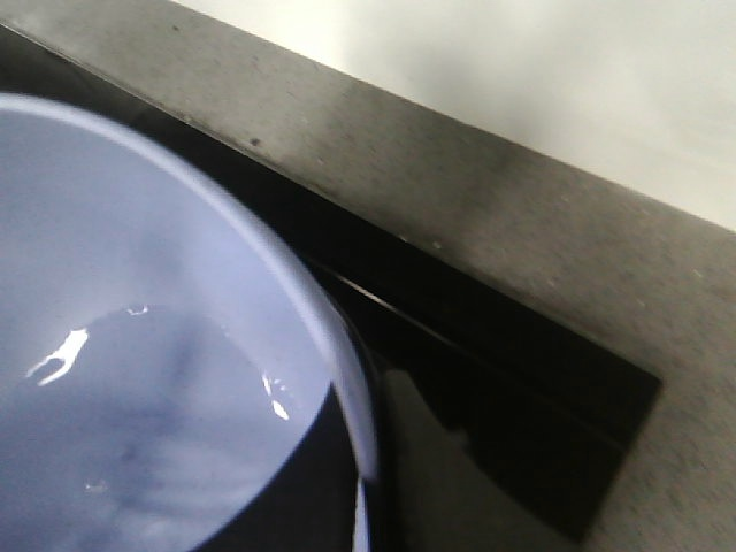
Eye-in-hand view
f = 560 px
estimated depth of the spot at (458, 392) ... 34 cm.
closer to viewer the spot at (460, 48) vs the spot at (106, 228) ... The spot at (106, 228).
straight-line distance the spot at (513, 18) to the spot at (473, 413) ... 23 cm.
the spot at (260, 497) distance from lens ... 7 cm.
